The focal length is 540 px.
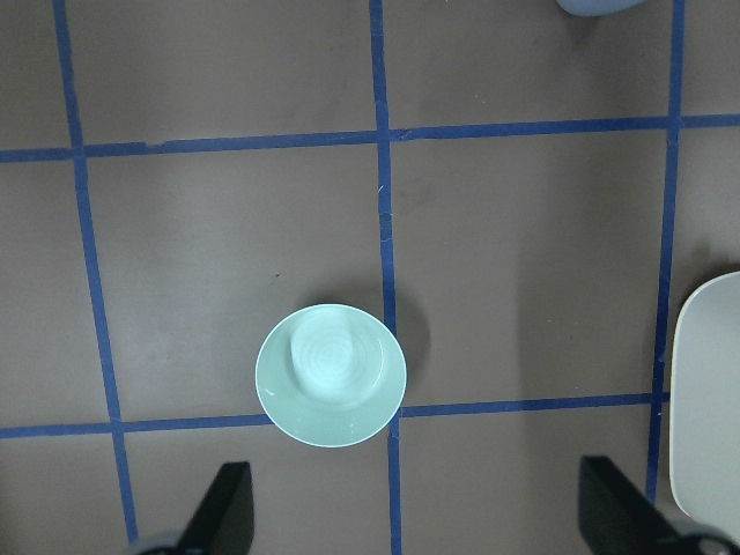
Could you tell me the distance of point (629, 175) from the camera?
0.441 metres

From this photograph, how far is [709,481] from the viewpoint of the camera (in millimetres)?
489

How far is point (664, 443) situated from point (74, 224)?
547 mm

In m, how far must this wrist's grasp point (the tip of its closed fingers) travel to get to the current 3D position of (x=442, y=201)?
0.310

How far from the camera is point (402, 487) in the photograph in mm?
489

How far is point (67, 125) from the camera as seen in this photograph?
1.394 feet

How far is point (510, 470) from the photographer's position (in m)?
0.489

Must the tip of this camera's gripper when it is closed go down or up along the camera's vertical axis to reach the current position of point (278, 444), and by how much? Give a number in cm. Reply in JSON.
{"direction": "down", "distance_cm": 9.1}

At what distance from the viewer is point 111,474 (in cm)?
48.2

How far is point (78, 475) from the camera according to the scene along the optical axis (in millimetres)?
481

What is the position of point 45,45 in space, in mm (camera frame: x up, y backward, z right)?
(180, -413, -253)

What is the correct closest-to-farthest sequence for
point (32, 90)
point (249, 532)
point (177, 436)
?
point (249, 532)
point (32, 90)
point (177, 436)

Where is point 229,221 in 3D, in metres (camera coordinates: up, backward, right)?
(0.046, -0.441, -0.117)

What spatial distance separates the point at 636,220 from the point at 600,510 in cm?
37.2

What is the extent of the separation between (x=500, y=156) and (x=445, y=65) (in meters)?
0.084

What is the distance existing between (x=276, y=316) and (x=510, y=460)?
247 mm

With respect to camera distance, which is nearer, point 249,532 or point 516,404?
point 249,532

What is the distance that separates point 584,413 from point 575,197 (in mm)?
192

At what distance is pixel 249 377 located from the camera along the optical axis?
46.7 cm

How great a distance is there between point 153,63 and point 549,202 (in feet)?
1.099

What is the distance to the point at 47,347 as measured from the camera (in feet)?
1.503

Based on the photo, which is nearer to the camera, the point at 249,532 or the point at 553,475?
the point at 249,532

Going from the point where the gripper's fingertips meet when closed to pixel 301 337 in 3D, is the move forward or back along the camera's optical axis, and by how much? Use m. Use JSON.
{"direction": "forward", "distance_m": 0.299}

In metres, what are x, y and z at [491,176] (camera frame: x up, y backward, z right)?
(0.083, -0.439, 0.098)

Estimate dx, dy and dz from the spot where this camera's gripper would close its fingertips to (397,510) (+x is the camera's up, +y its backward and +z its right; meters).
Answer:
(-0.156, -0.334, 0.011)

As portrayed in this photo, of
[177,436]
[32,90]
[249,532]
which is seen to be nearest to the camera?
[249,532]

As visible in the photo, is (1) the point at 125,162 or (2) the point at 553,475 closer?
(1) the point at 125,162
